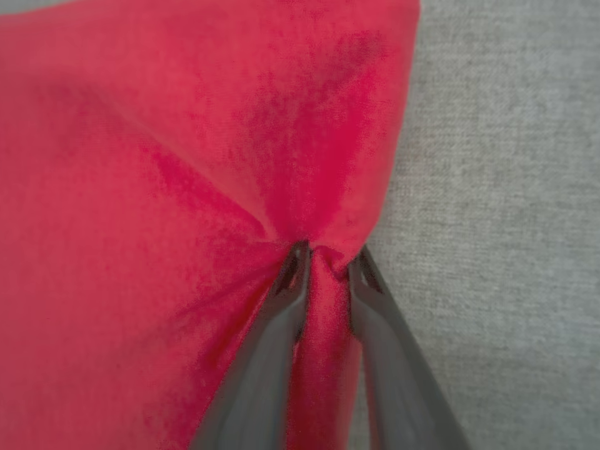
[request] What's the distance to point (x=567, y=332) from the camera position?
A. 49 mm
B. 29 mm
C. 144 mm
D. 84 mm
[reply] D
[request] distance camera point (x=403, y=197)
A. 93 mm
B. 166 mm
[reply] A
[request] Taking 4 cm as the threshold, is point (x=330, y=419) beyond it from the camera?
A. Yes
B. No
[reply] A
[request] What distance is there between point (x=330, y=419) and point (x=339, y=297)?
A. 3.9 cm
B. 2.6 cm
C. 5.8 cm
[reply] A
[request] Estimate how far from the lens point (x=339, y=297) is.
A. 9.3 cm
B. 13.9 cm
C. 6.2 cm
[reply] A
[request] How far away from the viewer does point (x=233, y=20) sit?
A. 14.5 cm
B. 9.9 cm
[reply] B
